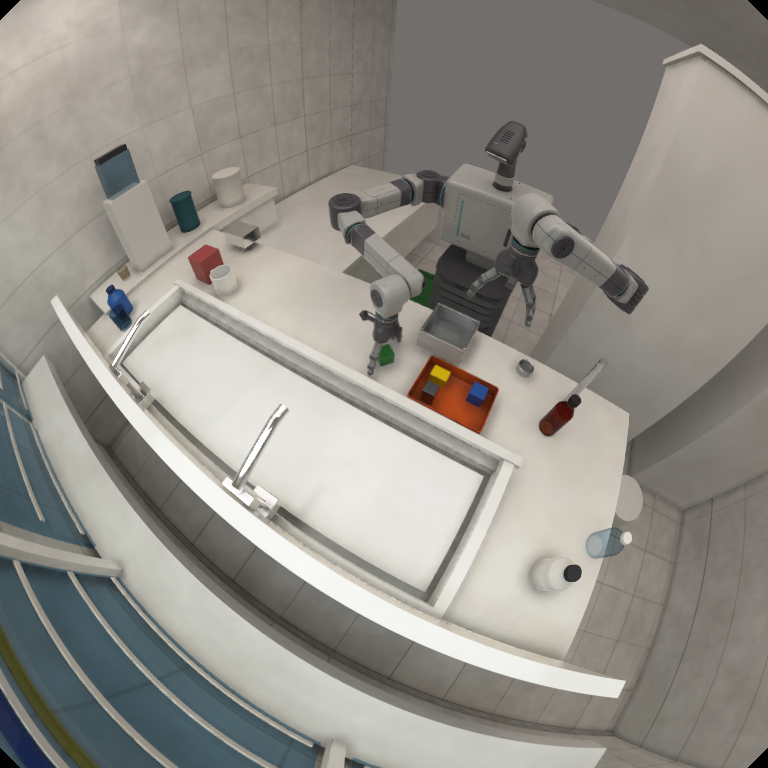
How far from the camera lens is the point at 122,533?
601mm

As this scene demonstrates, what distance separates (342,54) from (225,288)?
7.325 feet

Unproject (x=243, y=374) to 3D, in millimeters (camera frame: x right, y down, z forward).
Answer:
(-413, -28, 876)

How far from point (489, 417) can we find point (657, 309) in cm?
80.8

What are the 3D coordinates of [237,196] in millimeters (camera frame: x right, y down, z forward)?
(-816, -1044, 1433)

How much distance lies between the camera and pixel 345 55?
1.518m

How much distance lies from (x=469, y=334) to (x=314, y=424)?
0.577 m

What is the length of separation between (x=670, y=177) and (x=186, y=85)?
209.7 centimetres

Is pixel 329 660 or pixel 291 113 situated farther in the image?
pixel 291 113

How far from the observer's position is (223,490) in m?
0.485

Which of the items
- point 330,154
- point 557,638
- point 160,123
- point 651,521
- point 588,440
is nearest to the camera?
point 557,638

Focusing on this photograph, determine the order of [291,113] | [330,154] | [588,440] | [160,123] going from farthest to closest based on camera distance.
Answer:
1. [330,154]
2. [291,113]
3. [160,123]
4. [588,440]

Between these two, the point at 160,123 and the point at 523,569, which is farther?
the point at 160,123

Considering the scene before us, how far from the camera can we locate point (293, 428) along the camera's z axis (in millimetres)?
796

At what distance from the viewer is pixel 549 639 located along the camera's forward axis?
0.536 meters

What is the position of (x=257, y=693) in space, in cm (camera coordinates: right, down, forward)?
(-28.9, 70.8, 44.0)

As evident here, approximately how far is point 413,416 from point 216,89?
6.488 feet

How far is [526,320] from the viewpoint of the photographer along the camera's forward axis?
0.654 metres

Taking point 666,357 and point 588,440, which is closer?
point 588,440

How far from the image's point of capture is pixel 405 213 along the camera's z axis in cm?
191.3

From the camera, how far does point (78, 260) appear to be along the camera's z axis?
0.944 m

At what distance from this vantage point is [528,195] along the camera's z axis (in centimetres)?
46.3

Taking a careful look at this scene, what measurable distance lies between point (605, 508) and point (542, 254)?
9.551 ft
